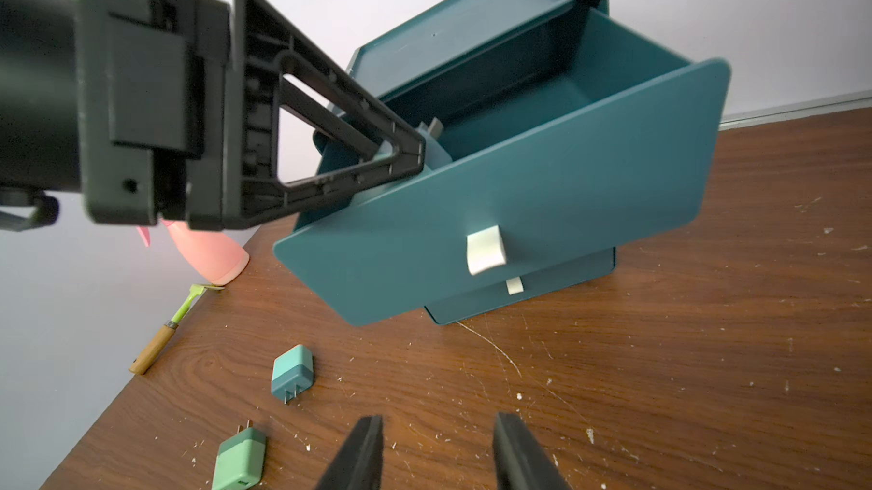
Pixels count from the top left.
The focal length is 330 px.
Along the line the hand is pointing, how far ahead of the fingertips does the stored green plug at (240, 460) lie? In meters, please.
0.138 m
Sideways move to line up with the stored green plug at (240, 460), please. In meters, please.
left by 0.182 m
